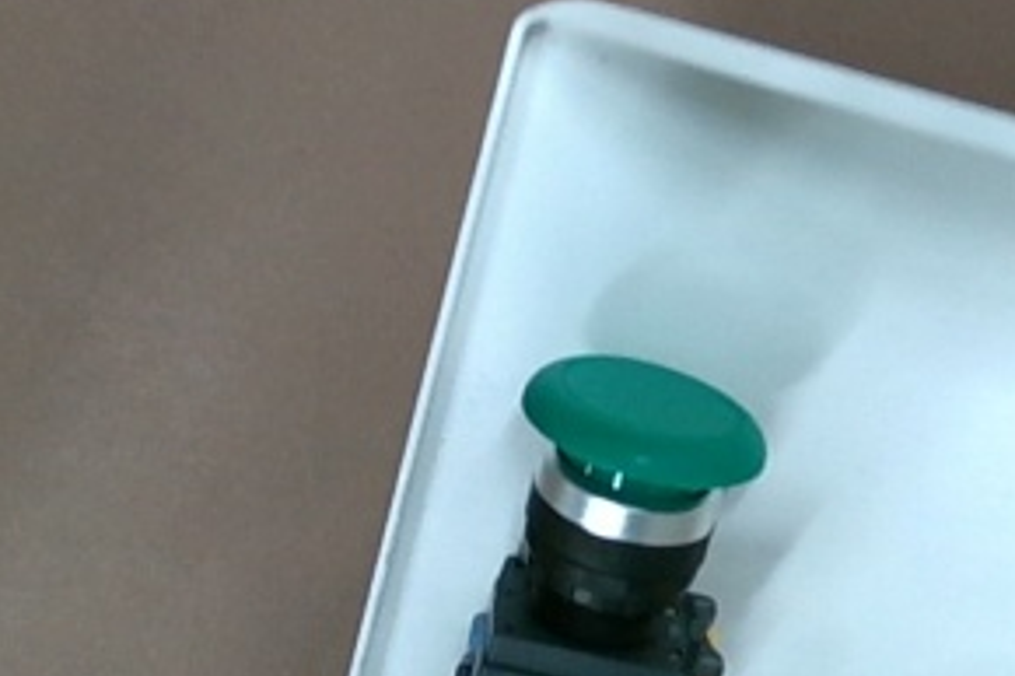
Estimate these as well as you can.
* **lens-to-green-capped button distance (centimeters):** 19.9
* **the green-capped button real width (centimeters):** 3.6
